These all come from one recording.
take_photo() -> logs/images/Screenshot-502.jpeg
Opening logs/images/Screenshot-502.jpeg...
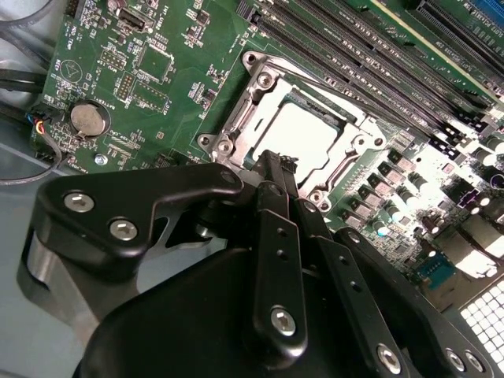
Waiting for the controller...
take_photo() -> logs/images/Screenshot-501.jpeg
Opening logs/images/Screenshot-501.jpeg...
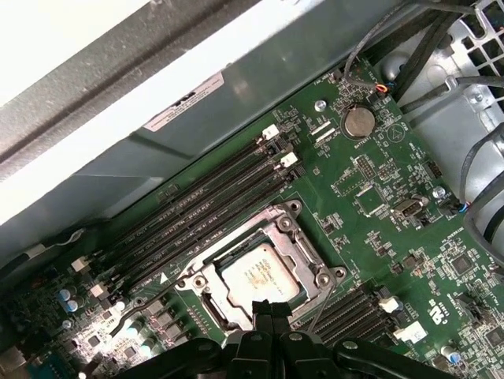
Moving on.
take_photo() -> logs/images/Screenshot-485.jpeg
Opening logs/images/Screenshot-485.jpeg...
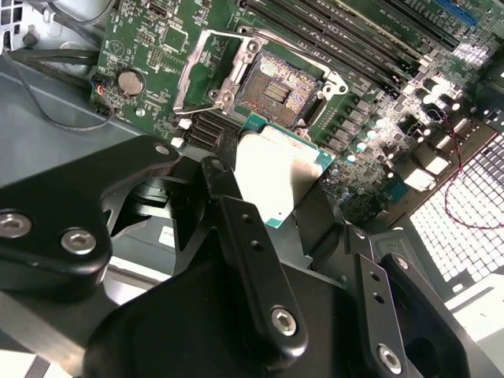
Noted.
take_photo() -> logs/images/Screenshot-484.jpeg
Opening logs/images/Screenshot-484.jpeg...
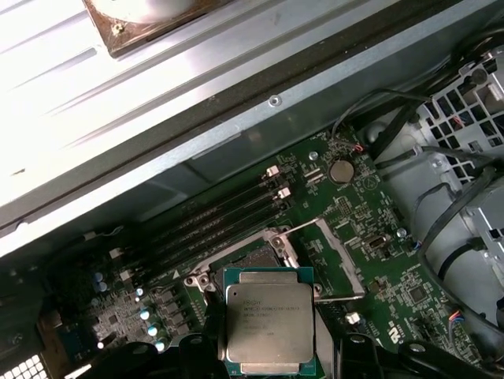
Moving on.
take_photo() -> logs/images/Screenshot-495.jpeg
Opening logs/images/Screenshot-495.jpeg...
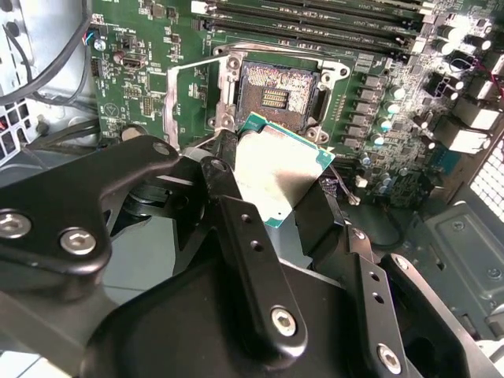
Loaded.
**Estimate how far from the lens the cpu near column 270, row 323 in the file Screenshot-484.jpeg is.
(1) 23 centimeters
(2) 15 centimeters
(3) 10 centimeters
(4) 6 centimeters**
(2) 15 centimeters

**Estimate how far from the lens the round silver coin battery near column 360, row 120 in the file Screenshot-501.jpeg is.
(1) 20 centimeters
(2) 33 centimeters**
(1) 20 centimeters

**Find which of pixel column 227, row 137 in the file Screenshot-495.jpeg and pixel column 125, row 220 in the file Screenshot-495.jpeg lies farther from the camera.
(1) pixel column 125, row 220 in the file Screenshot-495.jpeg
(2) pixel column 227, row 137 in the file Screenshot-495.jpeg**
(2) pixel column 227, row 137 in the file Screenshot-495.jpeg

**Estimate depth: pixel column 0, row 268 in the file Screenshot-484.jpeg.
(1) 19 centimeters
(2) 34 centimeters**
(1) 19 centimeters

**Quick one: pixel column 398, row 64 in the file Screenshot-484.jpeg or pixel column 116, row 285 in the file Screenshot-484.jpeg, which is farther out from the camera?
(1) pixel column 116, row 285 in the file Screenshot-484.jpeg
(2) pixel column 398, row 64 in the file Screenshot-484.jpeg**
(1) pixel column 116, row 285 in the file Screenshot-484.jpeg

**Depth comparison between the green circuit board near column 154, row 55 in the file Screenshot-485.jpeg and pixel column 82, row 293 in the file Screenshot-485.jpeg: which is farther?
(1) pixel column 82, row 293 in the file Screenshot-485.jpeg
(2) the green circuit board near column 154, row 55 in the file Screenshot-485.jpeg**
(2) the green circuit board near column 154, row 55 in the file Screenshot-485.jpeg

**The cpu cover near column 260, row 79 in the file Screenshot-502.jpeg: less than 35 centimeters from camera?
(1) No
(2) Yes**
(2) Yes

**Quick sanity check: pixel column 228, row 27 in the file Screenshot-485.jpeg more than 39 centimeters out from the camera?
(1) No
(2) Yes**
(1) No

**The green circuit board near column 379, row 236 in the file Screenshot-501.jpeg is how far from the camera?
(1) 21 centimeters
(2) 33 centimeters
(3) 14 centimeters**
(1) 21 centimeters

